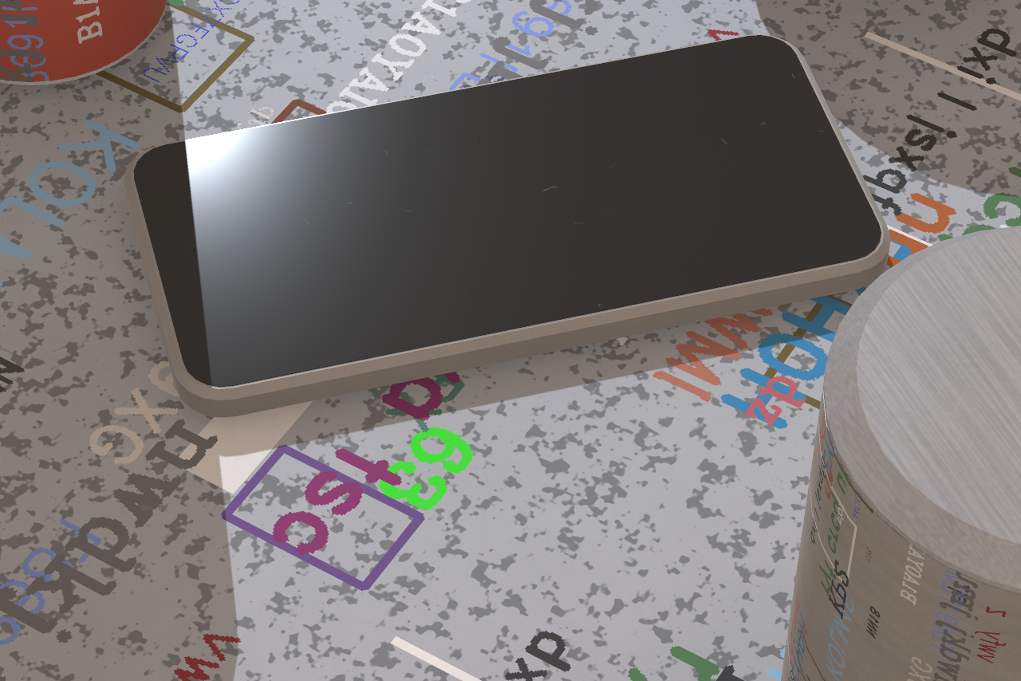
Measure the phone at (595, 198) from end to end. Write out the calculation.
Actual size: about 14.1 cm
Endpoints: (150, 290), (848, 147)
Apparent size = sqrt((848 - 150)^2 + (290 - 147)^2) = 712 px
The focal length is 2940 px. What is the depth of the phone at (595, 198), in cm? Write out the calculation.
Distance from the camera = focal length * actual size / apparent size = 2940 * 14.1 / 712 = 58.2 cm
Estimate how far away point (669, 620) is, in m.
0.52
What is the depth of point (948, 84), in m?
0.61
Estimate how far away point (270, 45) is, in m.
0.62
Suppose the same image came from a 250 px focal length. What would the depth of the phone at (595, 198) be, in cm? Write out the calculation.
Distance from the camera = focal length * actual size / apparent size = 250 * 14.1 / 712 = 5.0 cm
